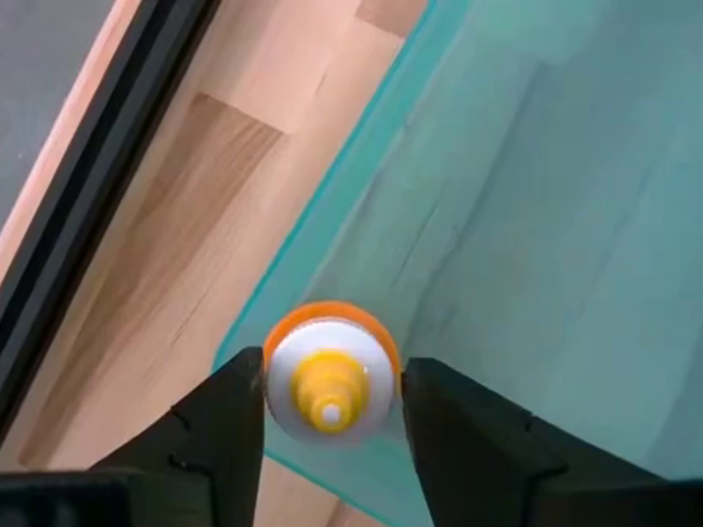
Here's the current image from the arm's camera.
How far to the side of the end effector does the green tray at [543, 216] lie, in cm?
8.5 to the right
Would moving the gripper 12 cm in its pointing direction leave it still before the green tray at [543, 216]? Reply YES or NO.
NO
